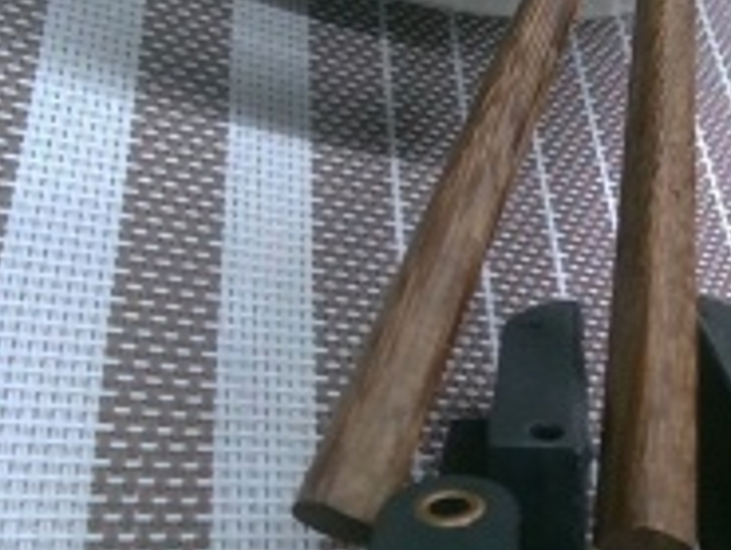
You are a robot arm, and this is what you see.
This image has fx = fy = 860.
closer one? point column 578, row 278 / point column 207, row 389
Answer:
That's point column 207, row 389.
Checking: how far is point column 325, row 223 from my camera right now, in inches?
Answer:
About 5 in from the camera.
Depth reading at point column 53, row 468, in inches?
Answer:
Looks like 4 in.
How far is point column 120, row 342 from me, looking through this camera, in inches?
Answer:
4 in, roughly.
